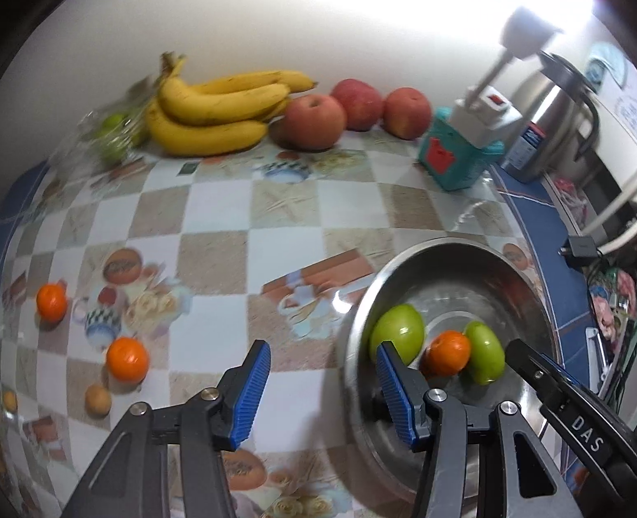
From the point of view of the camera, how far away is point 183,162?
0.26 metres

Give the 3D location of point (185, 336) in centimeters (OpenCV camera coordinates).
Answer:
(-10.5, 5.9, 17.3)

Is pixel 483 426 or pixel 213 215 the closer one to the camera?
pixel 483 426

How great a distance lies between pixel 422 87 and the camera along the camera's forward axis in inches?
13.00

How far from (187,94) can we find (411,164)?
0.953ft

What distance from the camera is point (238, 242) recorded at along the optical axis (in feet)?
0.71

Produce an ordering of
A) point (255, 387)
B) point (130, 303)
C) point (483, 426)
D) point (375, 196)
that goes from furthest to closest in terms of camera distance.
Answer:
point (375, 196) > point (130, 303) > point (255, 387) > point (483, 426)

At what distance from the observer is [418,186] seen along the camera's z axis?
0.28m

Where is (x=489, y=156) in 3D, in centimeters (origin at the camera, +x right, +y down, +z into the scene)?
(19.6, -12.3, 22.6)

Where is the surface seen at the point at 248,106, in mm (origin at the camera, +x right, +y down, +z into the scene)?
(-76, -170, 237)

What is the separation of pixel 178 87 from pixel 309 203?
0.22 m

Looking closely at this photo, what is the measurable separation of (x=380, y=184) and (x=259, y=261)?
15.7cm

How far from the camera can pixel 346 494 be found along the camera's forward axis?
12.7 centimetres

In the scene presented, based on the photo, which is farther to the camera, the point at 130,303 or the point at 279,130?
the point at 279,130

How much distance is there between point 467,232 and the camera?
0.26m

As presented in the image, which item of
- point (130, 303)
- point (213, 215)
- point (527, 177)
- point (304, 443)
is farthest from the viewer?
point (527, 177)

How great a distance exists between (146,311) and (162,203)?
0.12 m

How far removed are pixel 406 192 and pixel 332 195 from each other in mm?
88

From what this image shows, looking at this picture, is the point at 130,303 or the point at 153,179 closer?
the point at 130,303

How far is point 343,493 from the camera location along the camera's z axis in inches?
5.01

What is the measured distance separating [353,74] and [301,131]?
0.17 meters

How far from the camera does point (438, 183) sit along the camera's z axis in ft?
0.95

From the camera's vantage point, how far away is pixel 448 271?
0.22 metres
